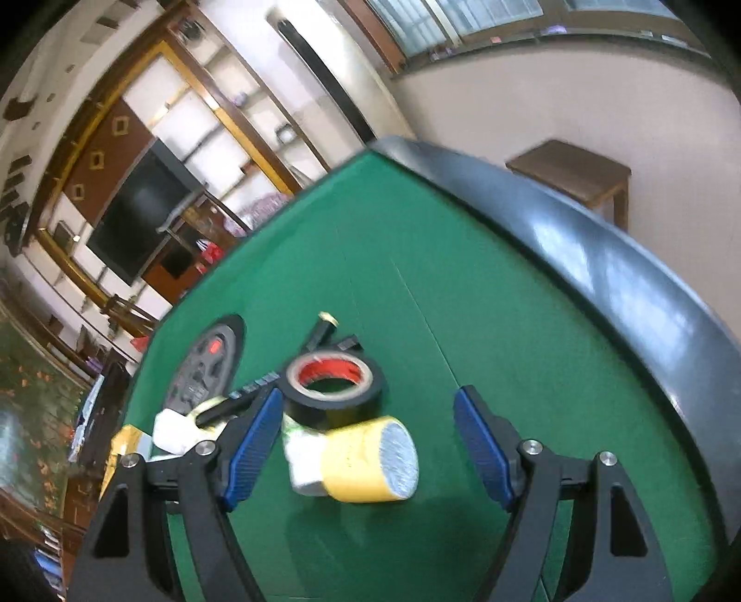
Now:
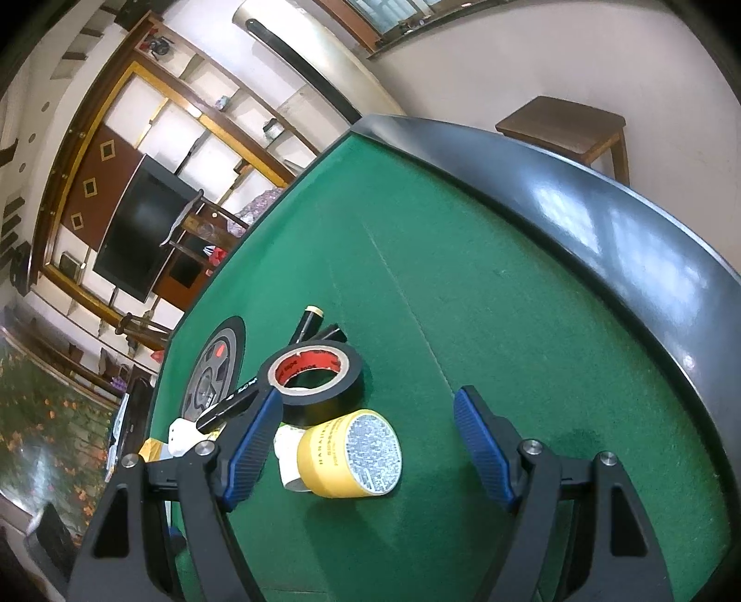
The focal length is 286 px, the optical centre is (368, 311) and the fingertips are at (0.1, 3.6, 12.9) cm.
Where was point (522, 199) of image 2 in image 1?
[529, 233]
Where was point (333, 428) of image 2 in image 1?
[364, 433]
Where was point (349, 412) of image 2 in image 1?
[371, 419]
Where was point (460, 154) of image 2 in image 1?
[478, 187]
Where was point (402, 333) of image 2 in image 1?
[420, 350]
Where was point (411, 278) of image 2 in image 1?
[429, 298]
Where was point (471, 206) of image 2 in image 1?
[489, 238]
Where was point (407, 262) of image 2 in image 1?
[427, 284]
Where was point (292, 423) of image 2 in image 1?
[310, 425]
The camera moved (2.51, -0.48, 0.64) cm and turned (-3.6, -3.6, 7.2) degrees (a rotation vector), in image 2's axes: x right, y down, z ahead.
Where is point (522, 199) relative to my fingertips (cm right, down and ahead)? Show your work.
Same point in image 1: (529, 233)
Lens distortion: too large to triangulate
Depth ≈ 14.3 cm
Right of the camera ≈ 9.2 cm
Down from the camera ≈ -6.7 cm
From the fingertips = (right, down, depth) - fingertips = (9.2, -6.7, 14.3) - (0.1, 3.6, 12.9) = (9.1, -10.3, 1.4) cm
Between the fingers? no
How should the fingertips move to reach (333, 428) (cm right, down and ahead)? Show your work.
Same point in image 1: (364, 433)
Lens distortion: small
With the camera's turn undone = (364, 433) rotated by (3.6, 3.6, -7.2) degrees = (396, 411)
Parallax in x = 396 - 333 = 63 px
Pixels from centre = 396 - 368 = 28 px
Depth = (focal length × move right - pixels from centre × move ahead) / parallax = (286 × 2.51 - 28 × 0.64) / 63 = (717.86 - 17.92) / 63 = 699.94 / 63 = 11.1 cm
Right of the camera ≈ -1.5 cm
Down from the camera ≈ 4.8 cm
From the fingertips = (right, down, depth) - fingertips = (-1.5, 4.8, 11.1) - (0.1, 3.6, 12.9) = (-1.6, 1.2, -1.8) cm
Between the fingers? yes
